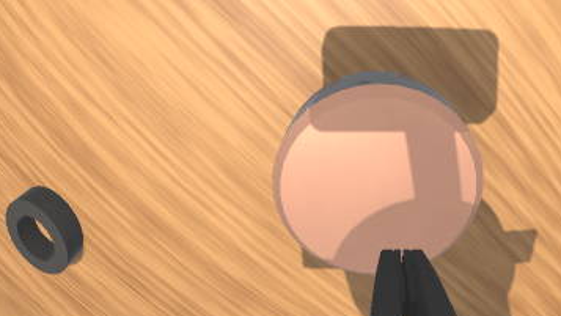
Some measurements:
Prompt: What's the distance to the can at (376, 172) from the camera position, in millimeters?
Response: It's 150 mm away.

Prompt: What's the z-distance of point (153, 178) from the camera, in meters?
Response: That's 0.211 m.

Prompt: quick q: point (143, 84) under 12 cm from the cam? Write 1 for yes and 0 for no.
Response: 0

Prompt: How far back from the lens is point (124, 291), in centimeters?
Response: The camera is 25.1 cm from point (124, 291).

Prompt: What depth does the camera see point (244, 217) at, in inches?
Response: Roughly 8.3 in.

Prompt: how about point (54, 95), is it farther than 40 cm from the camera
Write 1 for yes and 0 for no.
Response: 0

